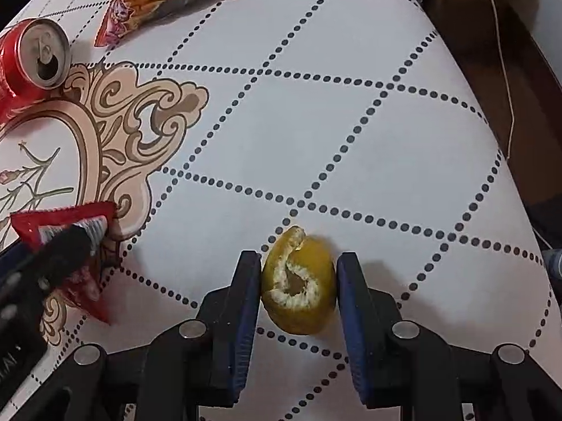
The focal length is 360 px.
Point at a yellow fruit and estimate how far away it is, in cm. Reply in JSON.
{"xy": [299, 273], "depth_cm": 11.0}
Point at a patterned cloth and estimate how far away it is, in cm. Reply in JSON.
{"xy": [308, 97], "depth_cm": 14.9}
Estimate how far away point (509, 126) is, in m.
0.525
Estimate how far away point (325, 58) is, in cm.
15.1
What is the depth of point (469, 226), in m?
0.119
